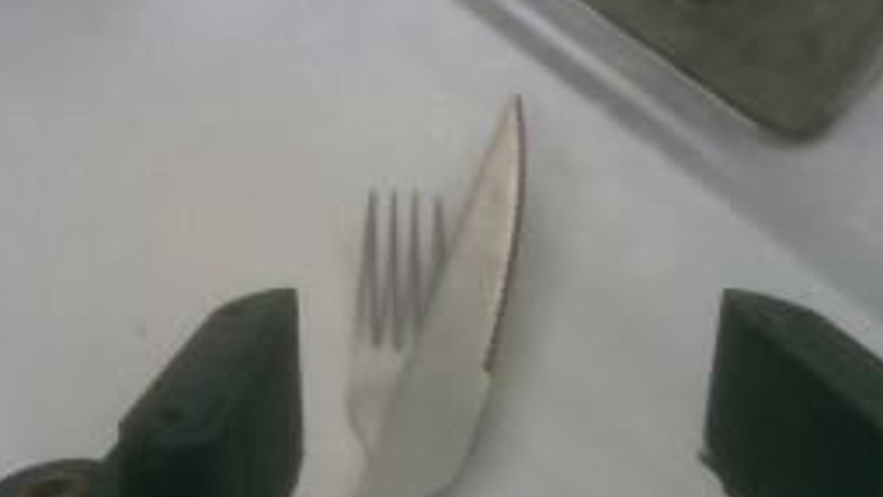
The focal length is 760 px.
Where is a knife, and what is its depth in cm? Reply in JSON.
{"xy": [418, 453], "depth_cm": 17.1}
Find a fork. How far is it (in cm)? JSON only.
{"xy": [394, 293], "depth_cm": 20.1}
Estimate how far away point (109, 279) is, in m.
0.214
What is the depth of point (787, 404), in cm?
7.8
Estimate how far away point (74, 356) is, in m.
0.207
